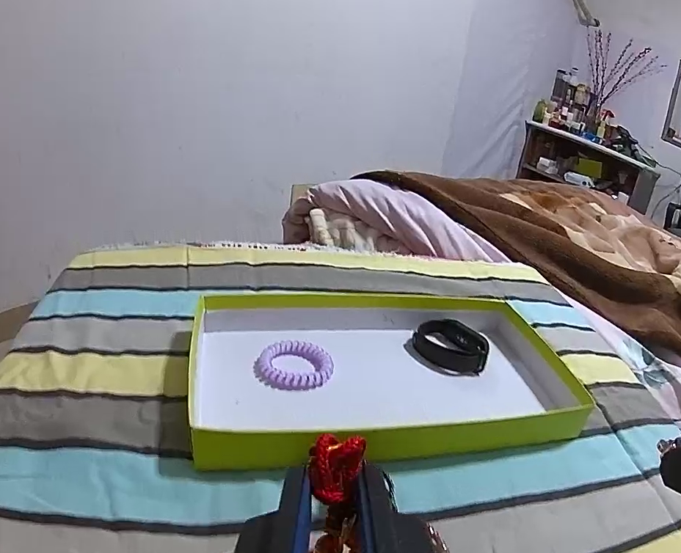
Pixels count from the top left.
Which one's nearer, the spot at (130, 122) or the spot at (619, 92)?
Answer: The closer one is the spot at (130, 122).
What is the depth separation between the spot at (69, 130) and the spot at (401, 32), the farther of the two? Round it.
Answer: The gap is 2 feet.
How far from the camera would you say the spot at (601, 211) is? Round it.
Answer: 4 feet from the camera.
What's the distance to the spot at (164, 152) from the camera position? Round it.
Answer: Looks like 4 feet.
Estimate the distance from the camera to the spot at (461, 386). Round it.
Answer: I'd estimate 1 foot.
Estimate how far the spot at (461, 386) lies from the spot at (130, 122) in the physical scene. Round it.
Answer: About 4 feet, straight-line.
